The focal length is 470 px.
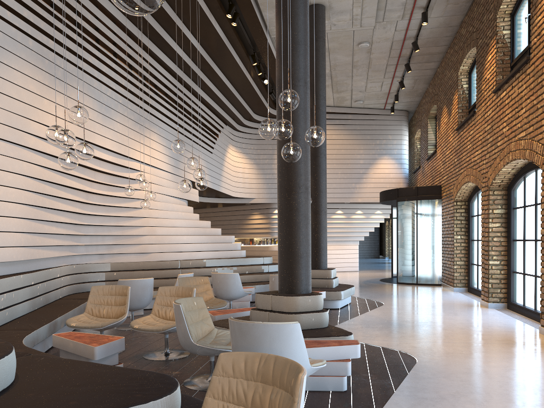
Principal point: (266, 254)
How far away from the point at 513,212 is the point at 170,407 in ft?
26.1

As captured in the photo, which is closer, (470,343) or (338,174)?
(470,343)

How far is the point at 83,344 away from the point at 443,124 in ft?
37.0

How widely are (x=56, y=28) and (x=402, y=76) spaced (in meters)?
10.4

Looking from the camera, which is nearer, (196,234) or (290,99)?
(290,99)

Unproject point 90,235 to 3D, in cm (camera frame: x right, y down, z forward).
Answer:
(-338, -38, 900)

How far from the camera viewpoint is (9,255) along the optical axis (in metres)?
5.64

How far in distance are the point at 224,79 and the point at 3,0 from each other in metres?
7.60

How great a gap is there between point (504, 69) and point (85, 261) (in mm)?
8276

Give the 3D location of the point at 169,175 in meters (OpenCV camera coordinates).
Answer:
(-2.21, -1.82, 10.69)

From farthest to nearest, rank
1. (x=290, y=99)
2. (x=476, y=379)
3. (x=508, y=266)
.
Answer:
1. (x=508, y=266)
2. (x=476, y=379)
3. (x=290, y=99)

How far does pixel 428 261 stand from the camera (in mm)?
13042

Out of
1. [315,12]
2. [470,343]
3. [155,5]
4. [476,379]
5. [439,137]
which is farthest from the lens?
[439,137]

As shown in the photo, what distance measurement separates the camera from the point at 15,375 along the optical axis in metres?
2.63

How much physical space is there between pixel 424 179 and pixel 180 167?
868cm

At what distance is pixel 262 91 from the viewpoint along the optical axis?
14.5m

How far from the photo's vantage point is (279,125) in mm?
3782

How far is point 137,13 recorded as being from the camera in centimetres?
126

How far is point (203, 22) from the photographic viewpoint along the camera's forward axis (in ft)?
31.4

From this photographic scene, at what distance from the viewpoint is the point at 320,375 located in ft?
13.3

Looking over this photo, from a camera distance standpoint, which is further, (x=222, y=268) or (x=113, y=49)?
(x=222, y=268)

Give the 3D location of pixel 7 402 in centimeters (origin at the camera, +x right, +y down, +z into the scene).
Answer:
(-121, 69, 218)

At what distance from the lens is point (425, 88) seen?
593 inches
